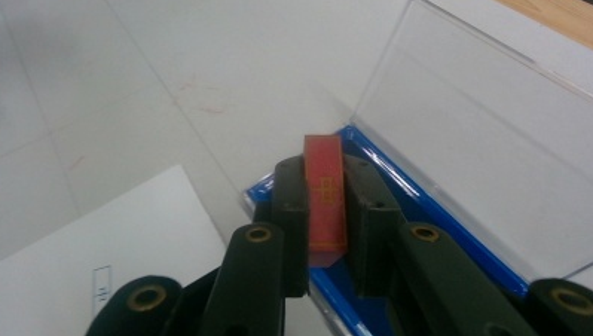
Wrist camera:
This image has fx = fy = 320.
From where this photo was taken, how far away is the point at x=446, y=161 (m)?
0.215 m
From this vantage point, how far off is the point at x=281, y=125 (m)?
0.237 m
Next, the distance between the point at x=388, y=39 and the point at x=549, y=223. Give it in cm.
18.5 cm
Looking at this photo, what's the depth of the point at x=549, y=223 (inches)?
7.5 in
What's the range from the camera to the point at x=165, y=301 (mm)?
56 mm
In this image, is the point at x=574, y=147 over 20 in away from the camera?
No
